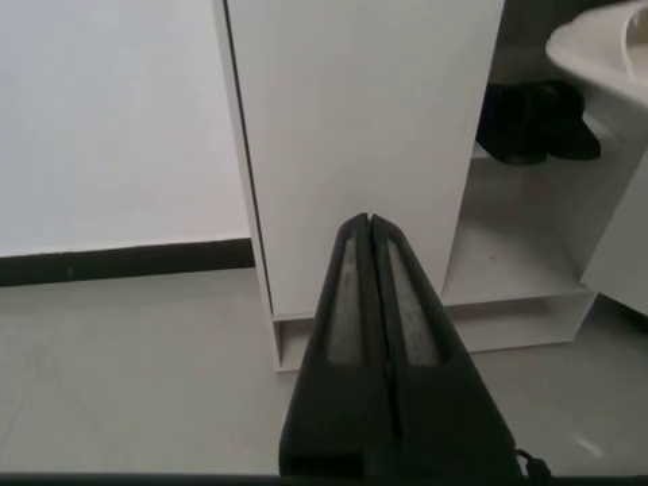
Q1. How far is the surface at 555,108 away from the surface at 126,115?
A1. 0.656 m

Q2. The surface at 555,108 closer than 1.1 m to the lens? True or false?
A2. true

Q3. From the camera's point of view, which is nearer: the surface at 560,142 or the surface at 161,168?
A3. the surface at 560,142

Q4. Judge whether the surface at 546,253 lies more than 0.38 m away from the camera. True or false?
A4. true

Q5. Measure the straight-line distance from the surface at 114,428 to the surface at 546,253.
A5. 0.763 m

